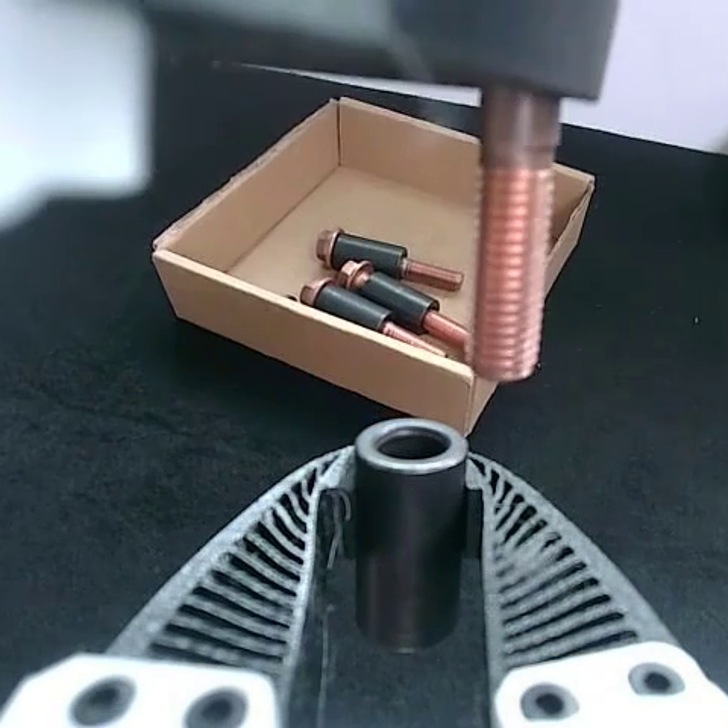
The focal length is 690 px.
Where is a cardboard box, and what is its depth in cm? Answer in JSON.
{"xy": [314, 342], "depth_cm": 29.1}
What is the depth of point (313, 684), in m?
0.088
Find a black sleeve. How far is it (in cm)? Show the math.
Position in the image: (410, 533)
Edge pixels: (410, 420), (410, 651)
Size in pixels = 651 − 420 = 231 px
Actual size ≈ 4.1 cm
Distance from the camera = focal length × actual size / size in pixels = 690 × 4.1 / 231 = 12.2 cm
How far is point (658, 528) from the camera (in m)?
0.275
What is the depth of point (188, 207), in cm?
39.1
